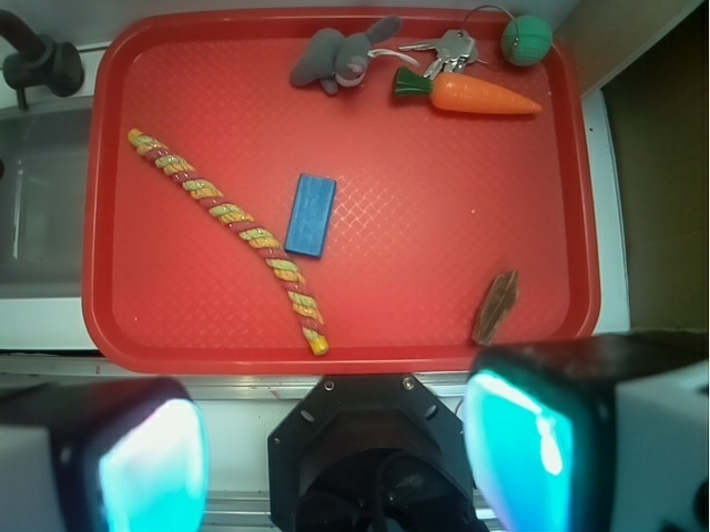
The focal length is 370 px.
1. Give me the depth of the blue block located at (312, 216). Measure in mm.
287
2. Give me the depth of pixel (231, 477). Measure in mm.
284
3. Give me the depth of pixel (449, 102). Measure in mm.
296
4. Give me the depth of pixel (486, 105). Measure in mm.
298
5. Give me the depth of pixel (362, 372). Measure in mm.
278
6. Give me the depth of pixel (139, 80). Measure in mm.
304
